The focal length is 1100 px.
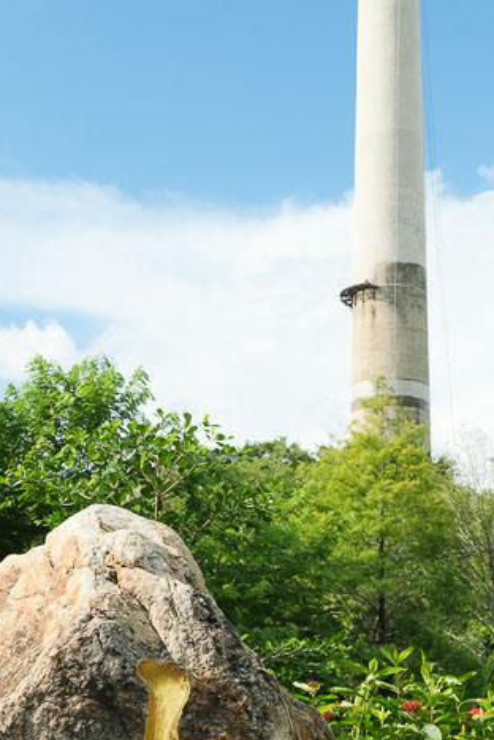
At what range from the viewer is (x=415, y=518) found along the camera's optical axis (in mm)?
16463

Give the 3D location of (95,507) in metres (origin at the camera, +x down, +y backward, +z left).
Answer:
(0.33, -2.61, 0.36)

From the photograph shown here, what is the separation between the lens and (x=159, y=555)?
2269 millimetres

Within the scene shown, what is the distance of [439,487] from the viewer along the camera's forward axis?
18175mm

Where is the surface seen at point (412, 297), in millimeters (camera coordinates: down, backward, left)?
(-1722, -27017, -4019)

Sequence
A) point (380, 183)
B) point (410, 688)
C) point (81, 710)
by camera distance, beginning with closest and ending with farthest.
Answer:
point (81, 710) → point (410, 688) → point (380, 183)

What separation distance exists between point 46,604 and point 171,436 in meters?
5.69

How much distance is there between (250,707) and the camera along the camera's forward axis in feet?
6.13

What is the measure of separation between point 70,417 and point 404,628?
21.4 ft

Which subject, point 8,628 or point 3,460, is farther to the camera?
point 3,460

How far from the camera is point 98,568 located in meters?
2.14

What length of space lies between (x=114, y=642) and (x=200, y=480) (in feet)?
21.0

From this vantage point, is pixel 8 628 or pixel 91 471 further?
pixel 91 471

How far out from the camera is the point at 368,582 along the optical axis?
15774mm

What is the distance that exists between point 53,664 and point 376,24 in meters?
27.9

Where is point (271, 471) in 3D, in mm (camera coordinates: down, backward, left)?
(1826, -19526, -438)

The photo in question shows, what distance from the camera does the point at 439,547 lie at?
16644 mm

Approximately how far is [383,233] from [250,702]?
2581 centimetres

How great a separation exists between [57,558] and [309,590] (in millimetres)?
8703

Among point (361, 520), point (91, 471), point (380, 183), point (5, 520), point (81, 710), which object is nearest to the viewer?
point (81, 710)

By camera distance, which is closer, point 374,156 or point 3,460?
point 3,460

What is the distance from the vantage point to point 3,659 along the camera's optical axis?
2.15m

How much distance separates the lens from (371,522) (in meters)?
16.3
